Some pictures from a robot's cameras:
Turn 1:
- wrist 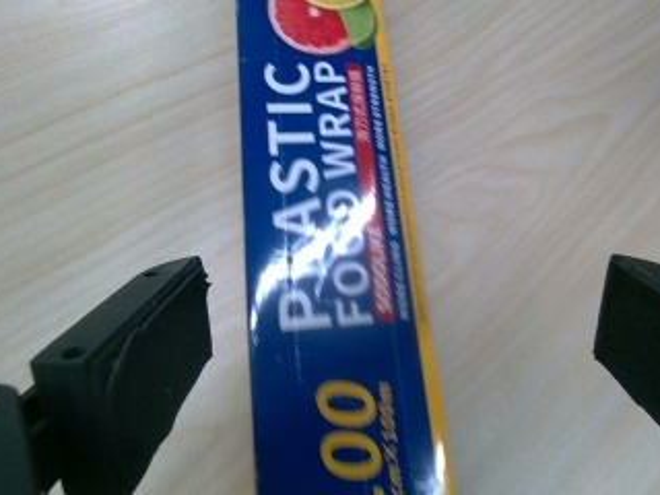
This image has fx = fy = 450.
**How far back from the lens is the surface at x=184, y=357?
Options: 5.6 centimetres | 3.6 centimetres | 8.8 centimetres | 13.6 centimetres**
8.8 centimetres

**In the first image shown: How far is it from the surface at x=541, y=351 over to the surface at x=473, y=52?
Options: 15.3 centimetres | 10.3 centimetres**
15.3 centimetres

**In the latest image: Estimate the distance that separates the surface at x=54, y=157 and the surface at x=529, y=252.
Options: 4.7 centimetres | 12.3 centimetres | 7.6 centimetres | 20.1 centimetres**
20.1 centimetres

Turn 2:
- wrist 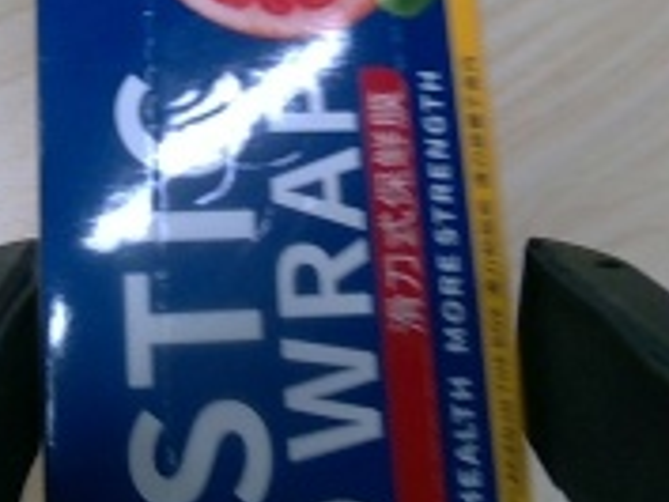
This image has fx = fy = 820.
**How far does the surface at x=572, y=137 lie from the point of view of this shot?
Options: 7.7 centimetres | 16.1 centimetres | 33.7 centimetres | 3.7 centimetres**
16.1 centimetres

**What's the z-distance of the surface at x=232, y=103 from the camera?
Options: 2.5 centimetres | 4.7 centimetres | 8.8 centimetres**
8.8 centimetres

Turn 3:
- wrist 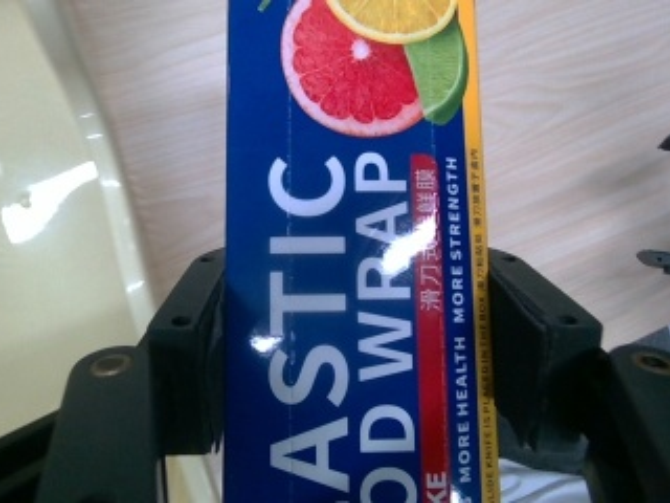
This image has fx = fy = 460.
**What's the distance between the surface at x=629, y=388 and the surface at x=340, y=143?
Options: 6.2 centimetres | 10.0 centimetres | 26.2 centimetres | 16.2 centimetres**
6.2 centimetres

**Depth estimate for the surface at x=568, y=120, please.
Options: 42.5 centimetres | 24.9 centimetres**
42.5 centimetres

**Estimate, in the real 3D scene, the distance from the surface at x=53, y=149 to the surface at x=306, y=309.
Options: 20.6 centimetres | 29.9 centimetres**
29.9 centimetres

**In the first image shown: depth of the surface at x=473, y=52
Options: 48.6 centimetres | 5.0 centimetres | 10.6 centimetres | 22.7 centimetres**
22.7 centimetres

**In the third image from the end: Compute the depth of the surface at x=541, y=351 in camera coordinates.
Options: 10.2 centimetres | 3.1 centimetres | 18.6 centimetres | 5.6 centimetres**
18.6 centimetres

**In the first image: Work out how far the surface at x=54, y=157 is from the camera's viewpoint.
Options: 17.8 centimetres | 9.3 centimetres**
17.8 centimetres

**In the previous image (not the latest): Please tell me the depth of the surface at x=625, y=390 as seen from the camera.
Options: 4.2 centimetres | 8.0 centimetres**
8.0 centimetres

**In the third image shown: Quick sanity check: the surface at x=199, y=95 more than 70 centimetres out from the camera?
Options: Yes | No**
No

